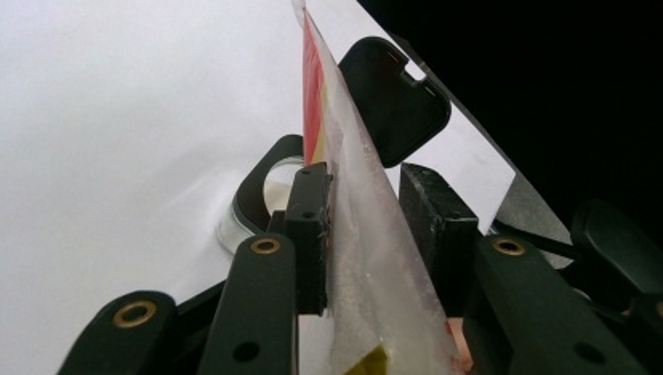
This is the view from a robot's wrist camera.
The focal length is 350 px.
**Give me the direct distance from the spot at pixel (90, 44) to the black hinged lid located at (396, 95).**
9.9 inches

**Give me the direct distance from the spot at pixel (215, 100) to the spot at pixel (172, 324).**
11.2 inches

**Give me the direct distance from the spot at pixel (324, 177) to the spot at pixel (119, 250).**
8.1 inches

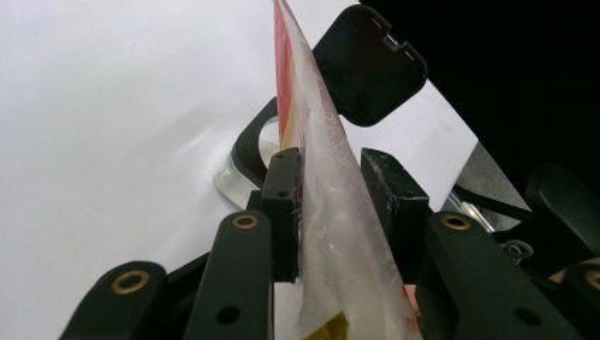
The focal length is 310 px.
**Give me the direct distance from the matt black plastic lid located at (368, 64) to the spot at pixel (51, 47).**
10.1 inches

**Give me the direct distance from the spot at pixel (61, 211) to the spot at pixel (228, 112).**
6.2 inches

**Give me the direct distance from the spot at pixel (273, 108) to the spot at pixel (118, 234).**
6.0 inches

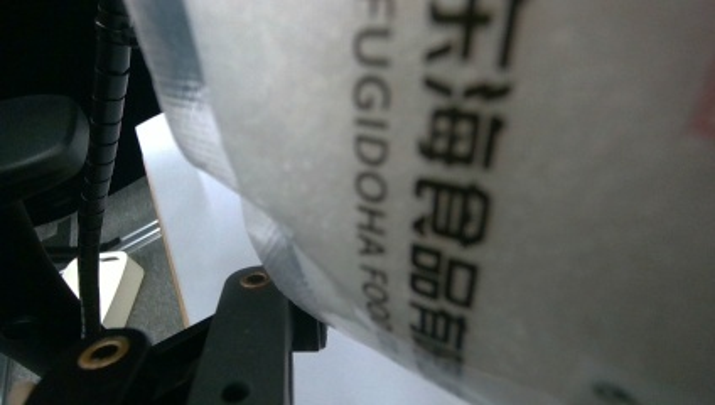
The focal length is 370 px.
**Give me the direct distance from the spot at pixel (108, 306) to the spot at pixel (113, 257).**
6.6 inches

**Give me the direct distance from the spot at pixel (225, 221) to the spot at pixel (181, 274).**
1.7 inches

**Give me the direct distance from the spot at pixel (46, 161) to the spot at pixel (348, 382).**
7.9 inches

